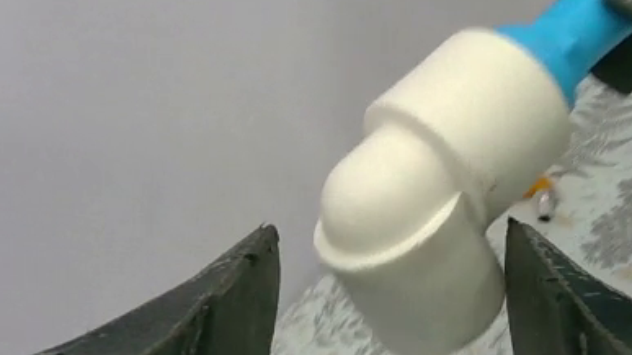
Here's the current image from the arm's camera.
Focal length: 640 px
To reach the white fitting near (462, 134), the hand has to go right.
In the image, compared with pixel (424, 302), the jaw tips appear higher.
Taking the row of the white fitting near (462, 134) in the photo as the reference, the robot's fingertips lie below it.
